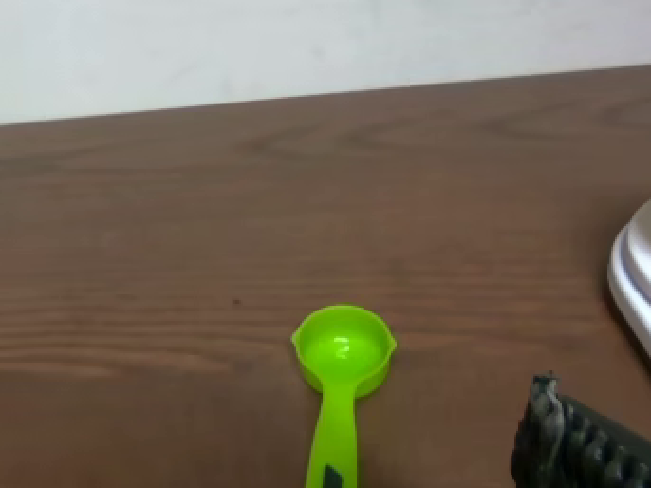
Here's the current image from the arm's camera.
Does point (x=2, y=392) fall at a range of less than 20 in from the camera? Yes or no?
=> yes
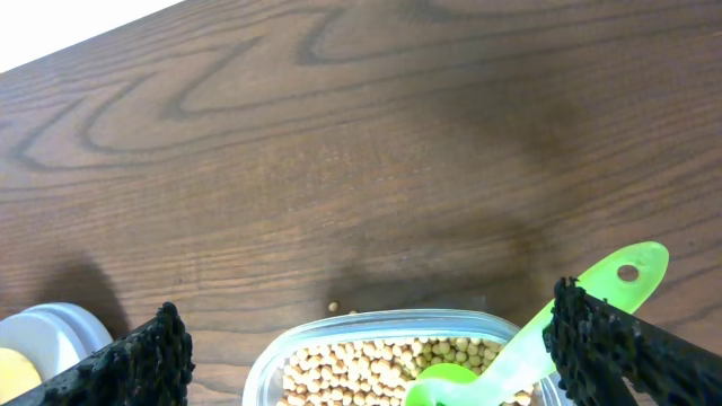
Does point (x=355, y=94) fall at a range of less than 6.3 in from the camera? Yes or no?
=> no
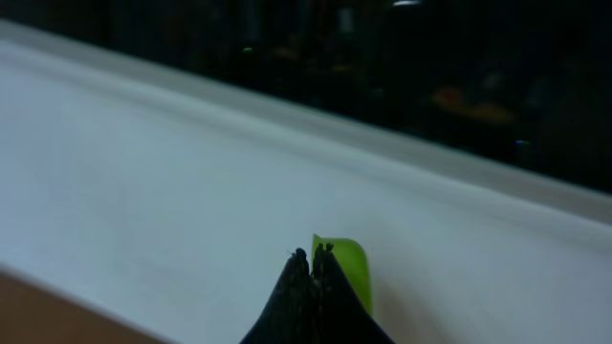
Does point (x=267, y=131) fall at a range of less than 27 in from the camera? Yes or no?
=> yes
